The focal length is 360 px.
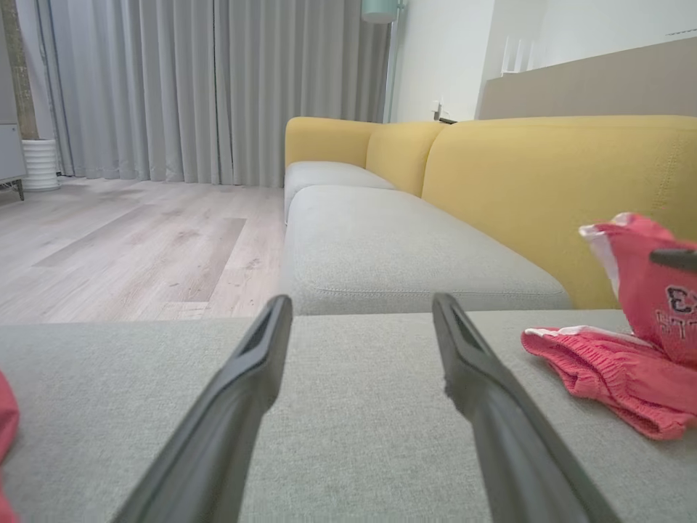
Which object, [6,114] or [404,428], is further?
[6,114]

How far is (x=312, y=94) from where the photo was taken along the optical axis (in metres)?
3.367

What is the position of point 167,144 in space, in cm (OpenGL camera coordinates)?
(-164.3, 105.8, -329.8)

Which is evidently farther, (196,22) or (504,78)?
(196,22)

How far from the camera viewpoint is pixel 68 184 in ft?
9.433

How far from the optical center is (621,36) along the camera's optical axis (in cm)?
127.6

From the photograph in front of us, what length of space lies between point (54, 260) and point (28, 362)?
1478 mm

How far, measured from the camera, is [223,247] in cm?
175.4

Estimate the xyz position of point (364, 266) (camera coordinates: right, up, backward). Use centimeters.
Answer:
(2.9, -1.1, -64.6)

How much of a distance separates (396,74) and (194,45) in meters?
1.743

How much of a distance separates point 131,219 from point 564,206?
86.00 inches

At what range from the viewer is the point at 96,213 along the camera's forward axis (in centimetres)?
217.8

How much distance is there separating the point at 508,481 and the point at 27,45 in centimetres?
408.9

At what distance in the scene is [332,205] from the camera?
1092 mm

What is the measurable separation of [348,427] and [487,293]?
46.1 centimetres

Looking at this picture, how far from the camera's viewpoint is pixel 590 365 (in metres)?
0.275

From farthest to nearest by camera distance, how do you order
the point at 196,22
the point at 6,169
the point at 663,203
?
1. the point at 196,22
2. the point at 6,169
3. the point at 663,203

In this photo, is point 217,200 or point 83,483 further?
point 217,200

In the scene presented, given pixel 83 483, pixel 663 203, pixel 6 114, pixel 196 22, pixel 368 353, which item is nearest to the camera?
pixel 83 483

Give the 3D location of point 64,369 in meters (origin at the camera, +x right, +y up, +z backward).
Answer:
(-0.237, -0.090, -0.292)

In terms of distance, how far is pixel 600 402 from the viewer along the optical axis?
0.280m

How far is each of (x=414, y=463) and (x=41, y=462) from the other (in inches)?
8.98

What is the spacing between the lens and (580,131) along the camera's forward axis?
798 mm
